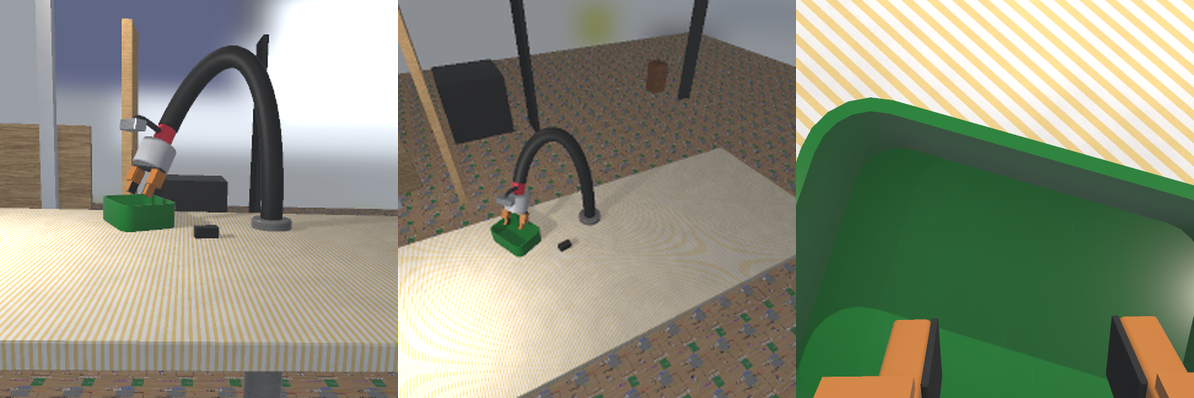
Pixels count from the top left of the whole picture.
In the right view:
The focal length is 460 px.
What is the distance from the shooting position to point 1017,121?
209mm

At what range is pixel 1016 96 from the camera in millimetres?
210

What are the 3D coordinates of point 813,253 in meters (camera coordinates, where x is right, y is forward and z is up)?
(-0.070, 0.175, -0.021)

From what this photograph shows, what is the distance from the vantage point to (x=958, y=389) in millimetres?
190

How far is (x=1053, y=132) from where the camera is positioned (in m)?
0.209

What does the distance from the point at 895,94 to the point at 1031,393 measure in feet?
0.471

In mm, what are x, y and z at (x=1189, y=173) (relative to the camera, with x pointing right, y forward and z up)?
(86, 208, 11)

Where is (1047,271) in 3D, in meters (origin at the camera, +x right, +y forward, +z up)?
(0.022, 0.197, -0.031)

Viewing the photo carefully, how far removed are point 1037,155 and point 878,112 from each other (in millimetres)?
55

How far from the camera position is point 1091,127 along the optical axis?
8.25 inches

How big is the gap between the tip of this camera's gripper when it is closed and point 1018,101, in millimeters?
116

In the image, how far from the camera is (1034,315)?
0.639 ft

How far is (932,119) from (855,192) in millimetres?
66

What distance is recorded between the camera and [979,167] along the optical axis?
19.8 cm

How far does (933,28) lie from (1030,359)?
0.154 m

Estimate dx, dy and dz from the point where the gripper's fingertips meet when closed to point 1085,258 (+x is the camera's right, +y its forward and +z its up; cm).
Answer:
(3.0, 6.6, 1.7)

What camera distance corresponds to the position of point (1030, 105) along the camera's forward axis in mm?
210

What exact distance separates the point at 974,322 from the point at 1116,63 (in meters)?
0.133

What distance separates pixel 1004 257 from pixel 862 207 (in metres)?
0.065

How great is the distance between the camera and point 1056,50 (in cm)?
21.4
